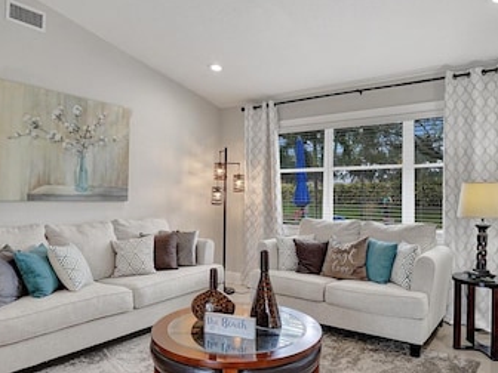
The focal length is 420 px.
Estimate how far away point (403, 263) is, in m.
3.531
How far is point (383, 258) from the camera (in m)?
3.623
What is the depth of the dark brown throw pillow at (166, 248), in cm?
417.6
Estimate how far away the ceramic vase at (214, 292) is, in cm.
254.1
